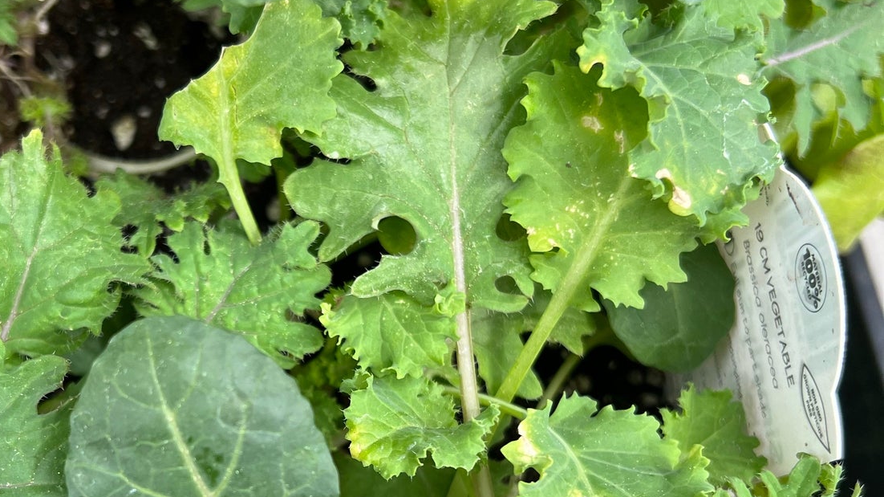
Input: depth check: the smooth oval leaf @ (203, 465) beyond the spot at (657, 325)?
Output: No
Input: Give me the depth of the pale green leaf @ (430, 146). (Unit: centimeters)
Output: About 36.7 centimeters
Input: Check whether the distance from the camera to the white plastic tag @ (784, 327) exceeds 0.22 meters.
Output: Yes
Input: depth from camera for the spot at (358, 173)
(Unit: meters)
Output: About 0.363 meters
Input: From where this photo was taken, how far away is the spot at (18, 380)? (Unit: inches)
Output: About 13.0 inches
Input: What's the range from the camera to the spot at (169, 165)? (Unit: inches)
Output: About 16.8 inches
